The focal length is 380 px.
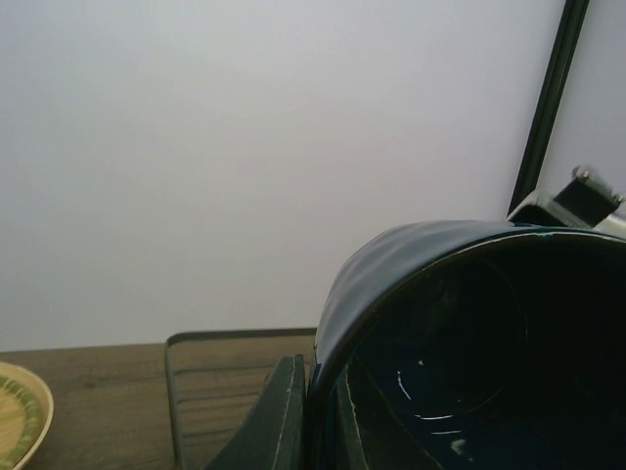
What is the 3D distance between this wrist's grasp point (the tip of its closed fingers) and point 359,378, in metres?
0.021

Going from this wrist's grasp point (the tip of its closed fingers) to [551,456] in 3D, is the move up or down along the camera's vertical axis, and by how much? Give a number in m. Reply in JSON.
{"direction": "down", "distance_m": 0.040}

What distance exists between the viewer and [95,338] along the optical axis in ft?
1.708

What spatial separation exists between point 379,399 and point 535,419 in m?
0.105

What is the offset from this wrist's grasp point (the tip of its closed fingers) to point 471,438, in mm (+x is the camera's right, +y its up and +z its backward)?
(57, -39, -45)

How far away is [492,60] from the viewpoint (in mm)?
681

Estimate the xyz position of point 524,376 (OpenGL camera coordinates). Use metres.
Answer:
(0.080, -0.053, -0.145)

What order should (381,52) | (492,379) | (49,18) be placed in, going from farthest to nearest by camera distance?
(381,52)
(49,18)
(492,379)

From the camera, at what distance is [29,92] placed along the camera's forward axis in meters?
0.420

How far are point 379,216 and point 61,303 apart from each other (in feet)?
1.605

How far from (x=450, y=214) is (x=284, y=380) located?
2.355ft

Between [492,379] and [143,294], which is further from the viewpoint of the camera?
[143,294]

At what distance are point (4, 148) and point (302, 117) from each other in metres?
0.364

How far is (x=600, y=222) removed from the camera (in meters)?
0.183

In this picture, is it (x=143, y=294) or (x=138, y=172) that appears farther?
(x=143, y=294)

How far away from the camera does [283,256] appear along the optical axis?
0.610m

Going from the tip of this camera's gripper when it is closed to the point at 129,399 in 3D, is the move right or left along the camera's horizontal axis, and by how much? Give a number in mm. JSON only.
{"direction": "left", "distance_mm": 213}

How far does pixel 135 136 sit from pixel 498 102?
2.064ft

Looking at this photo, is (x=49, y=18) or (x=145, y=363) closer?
(x=49, y=18)

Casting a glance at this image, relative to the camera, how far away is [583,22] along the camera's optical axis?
71.9 cm

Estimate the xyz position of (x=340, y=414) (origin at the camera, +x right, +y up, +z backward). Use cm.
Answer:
(0.4, -3.1, -6.8)

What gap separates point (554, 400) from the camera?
5.38 inches

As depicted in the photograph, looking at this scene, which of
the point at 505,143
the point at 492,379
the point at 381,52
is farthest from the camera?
the point at 505,143

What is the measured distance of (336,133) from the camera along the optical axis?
0.592 m

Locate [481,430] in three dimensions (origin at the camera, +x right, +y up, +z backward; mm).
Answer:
(61, -72, -142)

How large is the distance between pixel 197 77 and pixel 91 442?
42.4cm

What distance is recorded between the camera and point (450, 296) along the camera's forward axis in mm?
145
